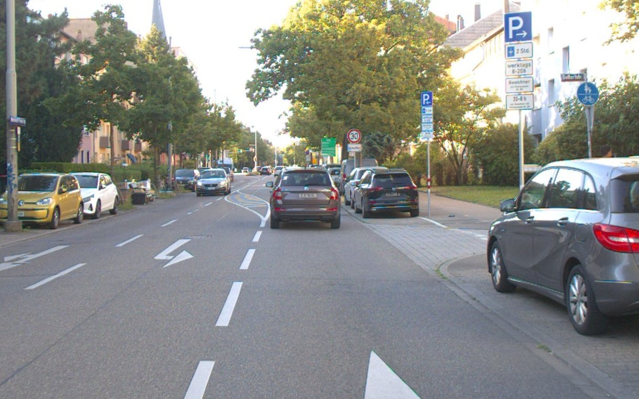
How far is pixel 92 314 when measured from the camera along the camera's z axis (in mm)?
9037

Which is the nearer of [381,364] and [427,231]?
[381,364]

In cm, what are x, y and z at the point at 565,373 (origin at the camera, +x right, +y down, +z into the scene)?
(189, 127, 661)

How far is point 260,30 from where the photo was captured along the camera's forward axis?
4549 centimetres

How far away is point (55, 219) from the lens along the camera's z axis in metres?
22.9

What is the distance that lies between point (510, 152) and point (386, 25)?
1051 centimetres

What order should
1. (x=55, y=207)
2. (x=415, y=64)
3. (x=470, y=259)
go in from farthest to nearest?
(x=415, y=64) > (x=55, y=207) > (x=470, y=259)

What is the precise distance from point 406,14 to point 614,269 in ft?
128

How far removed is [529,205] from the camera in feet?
32.5

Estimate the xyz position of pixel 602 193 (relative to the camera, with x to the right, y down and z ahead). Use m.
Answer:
(2.55, -0.06, 7.73)

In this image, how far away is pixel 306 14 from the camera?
4207 cm

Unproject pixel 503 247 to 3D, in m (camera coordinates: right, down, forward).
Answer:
(2.22, 0.55, 10.28)

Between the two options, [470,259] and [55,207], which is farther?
[55,207]

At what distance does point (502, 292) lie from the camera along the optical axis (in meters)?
10.6

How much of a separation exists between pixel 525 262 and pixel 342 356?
11.3ft

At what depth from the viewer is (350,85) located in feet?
123

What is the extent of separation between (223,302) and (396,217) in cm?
1709

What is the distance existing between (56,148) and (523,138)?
26.2 metres

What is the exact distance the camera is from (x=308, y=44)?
4182cm

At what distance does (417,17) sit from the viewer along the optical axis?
4591cm

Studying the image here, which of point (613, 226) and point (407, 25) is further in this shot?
point (407, 25)

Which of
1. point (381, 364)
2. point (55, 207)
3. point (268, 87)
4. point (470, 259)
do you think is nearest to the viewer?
point (381, 364)

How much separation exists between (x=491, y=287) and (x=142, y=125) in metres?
36.7
